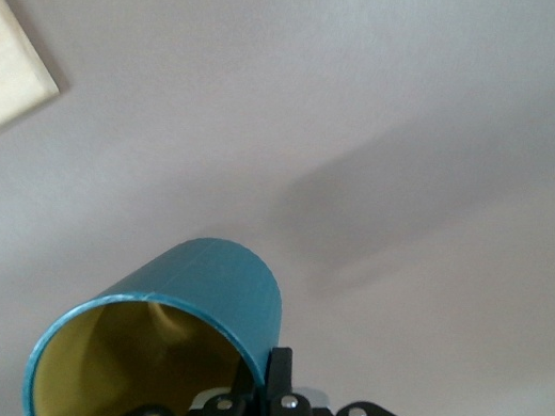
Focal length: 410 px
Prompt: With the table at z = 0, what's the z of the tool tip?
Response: 0.16 metres

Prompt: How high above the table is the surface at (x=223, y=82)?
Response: 0.00 metres

